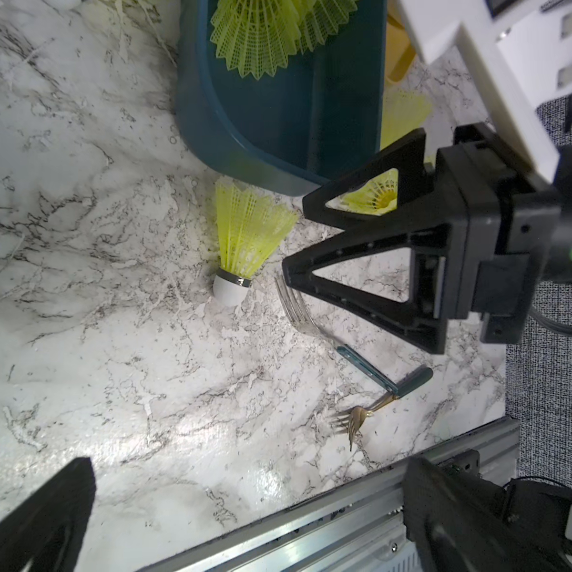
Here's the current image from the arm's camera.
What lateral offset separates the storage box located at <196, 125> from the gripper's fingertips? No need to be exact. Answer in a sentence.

Centering the tool tip on the storage box located at <196, 125> calls for a sideways translation of 1 in to the left.

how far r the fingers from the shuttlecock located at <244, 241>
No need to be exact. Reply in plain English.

Straight-line range from the fingertips to the shuttlecock located at <244, 241>: 6 in.

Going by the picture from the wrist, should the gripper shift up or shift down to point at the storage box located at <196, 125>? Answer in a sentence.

The gripper, to aim squarely at the storage box located at <196, 125>, must move in the image up.

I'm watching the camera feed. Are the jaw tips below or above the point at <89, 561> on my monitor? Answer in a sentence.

In the image, the jaw tips are above the point at <89, 561>.

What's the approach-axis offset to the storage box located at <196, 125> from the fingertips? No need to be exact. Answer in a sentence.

Along where the gripper points, the separation between its tips and the storage box located at <196, 125> is 6 in.

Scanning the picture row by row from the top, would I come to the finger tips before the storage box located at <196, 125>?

No.

